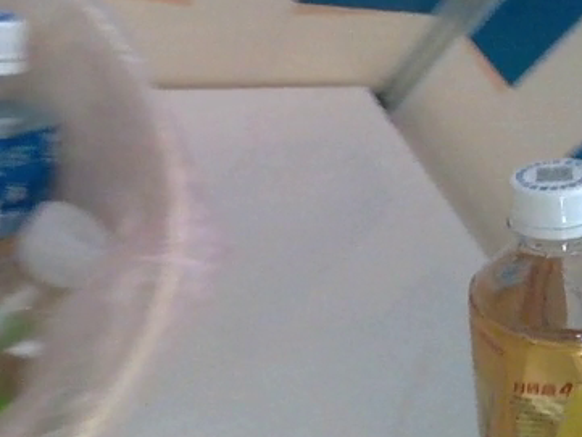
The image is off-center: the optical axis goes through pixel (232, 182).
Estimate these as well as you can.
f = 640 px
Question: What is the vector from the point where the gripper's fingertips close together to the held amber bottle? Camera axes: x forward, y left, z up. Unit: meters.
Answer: (0.118, -0.109, -0.015)

